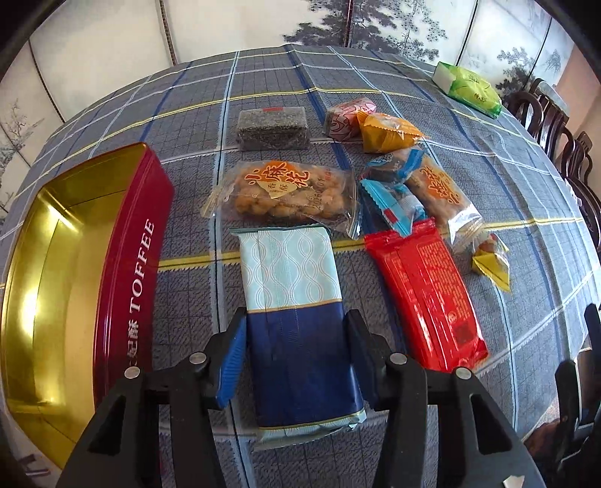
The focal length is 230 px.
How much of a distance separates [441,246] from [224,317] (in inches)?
5.81

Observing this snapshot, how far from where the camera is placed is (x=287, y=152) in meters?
0.185

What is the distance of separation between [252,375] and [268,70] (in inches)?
15.52

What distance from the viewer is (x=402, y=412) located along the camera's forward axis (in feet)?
0.162

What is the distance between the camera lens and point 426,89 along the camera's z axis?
11.08 inches

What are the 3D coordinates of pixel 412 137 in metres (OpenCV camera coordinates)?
(0.097, -0.100, 0.161)

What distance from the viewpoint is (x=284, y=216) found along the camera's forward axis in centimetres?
14.1

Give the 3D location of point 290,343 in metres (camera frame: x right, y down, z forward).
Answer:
(-0.004, 0.041, 0.104)

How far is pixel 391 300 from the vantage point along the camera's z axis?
0.435ft

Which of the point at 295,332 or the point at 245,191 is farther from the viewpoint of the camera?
the point at 245,191

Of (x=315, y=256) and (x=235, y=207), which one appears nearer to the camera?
(x=315, y=256)

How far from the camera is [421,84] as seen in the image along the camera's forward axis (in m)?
0.292

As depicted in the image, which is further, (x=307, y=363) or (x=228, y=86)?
(x=228, y=86)

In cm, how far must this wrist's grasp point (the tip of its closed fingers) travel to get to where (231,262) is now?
5.3

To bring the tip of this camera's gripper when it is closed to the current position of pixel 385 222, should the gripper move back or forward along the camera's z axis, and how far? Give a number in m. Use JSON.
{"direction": "forward", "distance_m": 0.023}

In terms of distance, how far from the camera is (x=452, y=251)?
144 mm

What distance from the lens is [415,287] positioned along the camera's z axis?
0.123m

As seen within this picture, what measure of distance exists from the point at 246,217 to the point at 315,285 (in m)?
0.072

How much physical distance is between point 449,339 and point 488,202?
0.527ft

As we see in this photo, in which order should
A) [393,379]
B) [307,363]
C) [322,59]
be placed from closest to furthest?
[393,379] → [307,363] → [322,59]

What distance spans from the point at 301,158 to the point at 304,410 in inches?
7.05

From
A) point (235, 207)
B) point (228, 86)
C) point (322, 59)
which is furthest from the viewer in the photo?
point (322, 59)

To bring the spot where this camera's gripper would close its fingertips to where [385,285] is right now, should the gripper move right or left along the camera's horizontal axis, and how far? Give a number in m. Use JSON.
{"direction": "right", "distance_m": 0.054}

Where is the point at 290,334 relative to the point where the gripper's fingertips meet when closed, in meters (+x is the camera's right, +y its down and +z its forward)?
(-0.004, 0.003, -0.025)

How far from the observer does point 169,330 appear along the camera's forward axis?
0.122 meters

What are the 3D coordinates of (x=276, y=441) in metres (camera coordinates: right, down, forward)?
(-0.011, 0.087, 0.082)

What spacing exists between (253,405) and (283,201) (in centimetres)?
12.0
